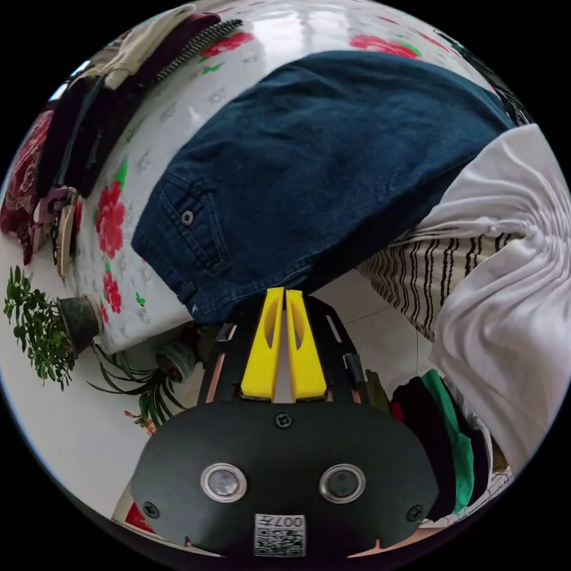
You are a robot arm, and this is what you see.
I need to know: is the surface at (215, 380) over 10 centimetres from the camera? No
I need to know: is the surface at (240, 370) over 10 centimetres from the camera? No
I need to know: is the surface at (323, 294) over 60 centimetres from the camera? Yes
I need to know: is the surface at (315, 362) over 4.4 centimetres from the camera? Yes
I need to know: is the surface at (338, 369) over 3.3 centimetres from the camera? Yes
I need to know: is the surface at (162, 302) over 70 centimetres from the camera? No
